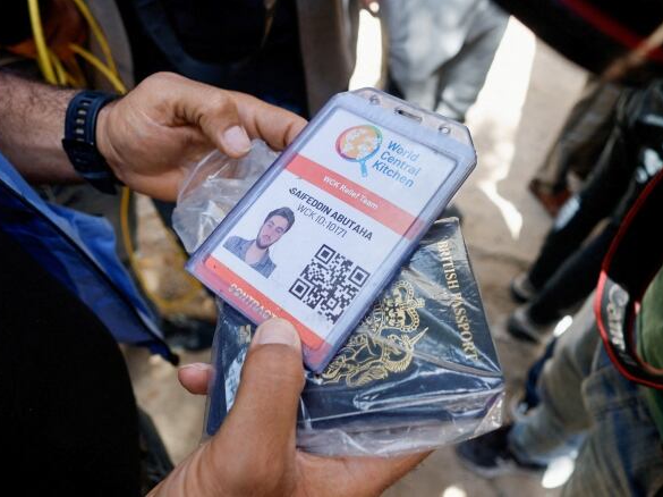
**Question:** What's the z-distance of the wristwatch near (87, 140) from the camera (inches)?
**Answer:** 11.5

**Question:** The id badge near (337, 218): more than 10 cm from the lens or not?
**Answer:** yes

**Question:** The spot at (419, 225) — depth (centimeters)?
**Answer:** 21.9

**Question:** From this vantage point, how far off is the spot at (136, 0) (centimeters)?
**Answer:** 33.9

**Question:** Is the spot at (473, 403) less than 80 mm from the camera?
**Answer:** no

